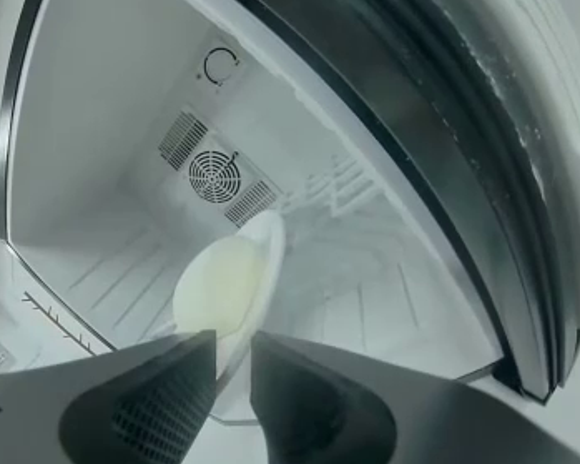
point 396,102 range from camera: 7cm
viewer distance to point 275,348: 10cm
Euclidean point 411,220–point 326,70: 8cm
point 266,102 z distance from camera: 28cm
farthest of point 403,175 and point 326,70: point 403,175
